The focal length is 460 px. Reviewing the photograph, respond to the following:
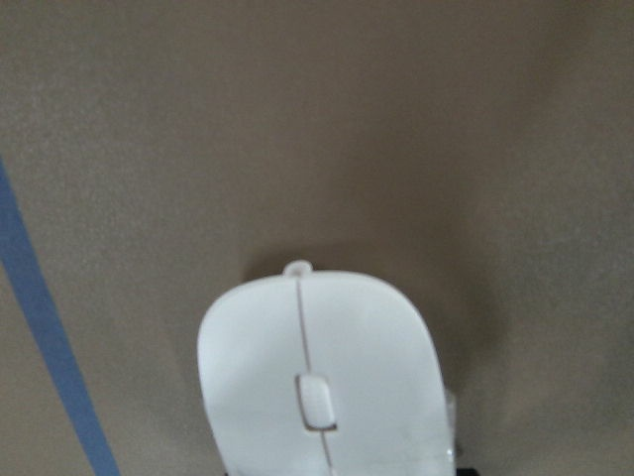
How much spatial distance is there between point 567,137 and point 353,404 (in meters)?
0.083

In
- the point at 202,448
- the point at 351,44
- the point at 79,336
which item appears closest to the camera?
the point at 351,44

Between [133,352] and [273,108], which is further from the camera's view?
[133,352]

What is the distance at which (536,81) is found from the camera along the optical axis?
0.288 feet

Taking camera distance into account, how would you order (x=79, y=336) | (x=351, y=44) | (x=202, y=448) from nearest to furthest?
(x=351, y=44), (x=79, y=336), (x=202, y=448)

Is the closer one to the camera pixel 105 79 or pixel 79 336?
pixel 105 79

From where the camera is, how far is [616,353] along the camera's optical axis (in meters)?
0.126

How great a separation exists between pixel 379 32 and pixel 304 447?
0.109 meters

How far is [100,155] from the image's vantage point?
4.12 inches

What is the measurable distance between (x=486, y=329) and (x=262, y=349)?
6.0cm

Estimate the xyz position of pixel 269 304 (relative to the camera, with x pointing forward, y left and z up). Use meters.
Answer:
(0.116, 0.012, -0.016)

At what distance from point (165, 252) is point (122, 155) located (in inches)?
1.04

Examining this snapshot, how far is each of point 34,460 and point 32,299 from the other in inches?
3.43

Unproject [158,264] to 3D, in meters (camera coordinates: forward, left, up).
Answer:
(0.120, 0.041, -0.006)

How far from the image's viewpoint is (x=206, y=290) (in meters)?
0.124

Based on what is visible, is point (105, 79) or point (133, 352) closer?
point (105, 79)

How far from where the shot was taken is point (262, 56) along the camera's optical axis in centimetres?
8.9

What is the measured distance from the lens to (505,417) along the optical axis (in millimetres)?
143

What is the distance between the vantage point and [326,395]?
4.85 inches

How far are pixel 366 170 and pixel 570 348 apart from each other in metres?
0.078

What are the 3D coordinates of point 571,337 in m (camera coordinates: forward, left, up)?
(0.123, -0.068, -0.026)

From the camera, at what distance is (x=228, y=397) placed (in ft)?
0.419

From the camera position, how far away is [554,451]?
0.491 ft
